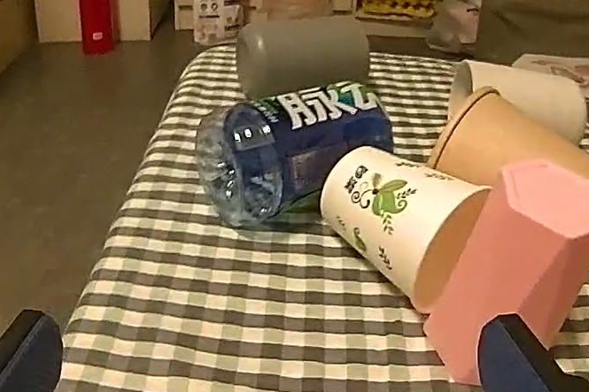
Left/right direction to push the blue bottle at pixel [261, 154] to the brown paper cup at pixel [488, 134]: right.
The photo shows the blue bottle at pixel [261, 154], relative to the pink cup at pixel [537, 238], on the left.
Horizontal centring requires the leaf-printed paper cup at pixel [409, 218] to move toward the left.
Along the image's vertical axis, the blue bottle at pixel [261, 154] is displaced from the pink cup at pixel [537, 238] in this direction: up.
The depth of the pink cup at pixel [537, 238] relative to the blue bottle at pixel [261, 154], from the camera's perspective: closer.
